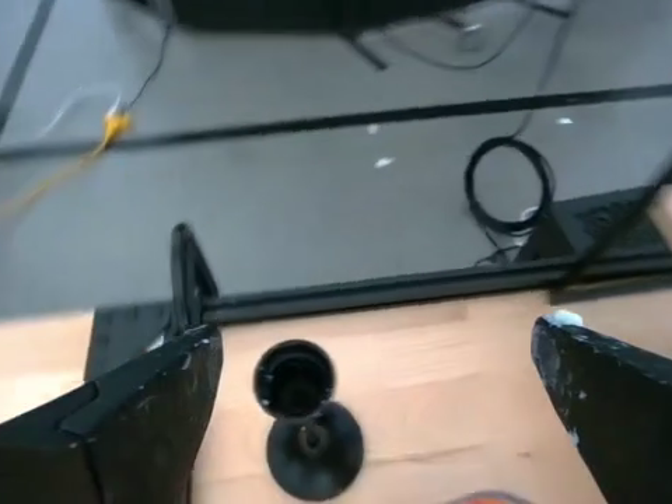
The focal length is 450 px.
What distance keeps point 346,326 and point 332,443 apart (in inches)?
3.60

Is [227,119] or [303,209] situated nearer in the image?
[303,209]

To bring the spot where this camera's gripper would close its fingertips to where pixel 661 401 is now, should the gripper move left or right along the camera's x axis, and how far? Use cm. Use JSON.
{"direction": "right", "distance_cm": 4.1}

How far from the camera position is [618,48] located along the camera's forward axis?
1907mm

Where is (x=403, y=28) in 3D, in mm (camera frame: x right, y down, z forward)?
(300, -989, 2011)

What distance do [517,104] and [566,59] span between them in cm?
36.3

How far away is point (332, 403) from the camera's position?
1.085 ft

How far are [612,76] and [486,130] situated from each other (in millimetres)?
630

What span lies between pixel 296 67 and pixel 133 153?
744 millimetres

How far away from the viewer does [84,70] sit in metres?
1.940

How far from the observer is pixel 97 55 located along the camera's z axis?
1991 mm

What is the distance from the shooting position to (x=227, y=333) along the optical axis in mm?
363

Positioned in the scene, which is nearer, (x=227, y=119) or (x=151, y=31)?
(x=227, y=119)

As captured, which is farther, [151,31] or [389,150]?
[151,31]

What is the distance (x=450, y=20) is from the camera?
2048 mm

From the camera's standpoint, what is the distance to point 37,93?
1868 millimetres

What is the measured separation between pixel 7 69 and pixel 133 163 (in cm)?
91.6

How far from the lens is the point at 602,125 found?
5.483 ft

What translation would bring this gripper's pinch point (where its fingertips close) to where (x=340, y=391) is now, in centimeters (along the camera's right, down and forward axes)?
(-0.6, 8.4, 22.9)

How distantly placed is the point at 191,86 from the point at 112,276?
35.49 inches

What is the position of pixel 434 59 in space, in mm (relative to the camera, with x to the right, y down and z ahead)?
(411, -803, 1895)

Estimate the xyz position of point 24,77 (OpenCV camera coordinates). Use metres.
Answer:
(-1.342, -0.751, 1.929)

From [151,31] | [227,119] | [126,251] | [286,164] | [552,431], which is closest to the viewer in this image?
[552,431]

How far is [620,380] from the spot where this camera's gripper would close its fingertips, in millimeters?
51

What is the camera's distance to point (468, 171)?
140.8 centimetres

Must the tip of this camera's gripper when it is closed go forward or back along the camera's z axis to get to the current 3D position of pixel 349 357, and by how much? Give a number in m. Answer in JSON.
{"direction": "forward", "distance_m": 0.244}

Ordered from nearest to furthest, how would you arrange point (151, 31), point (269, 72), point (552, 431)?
point (552, 431), point (269, 72), point (151, 31)
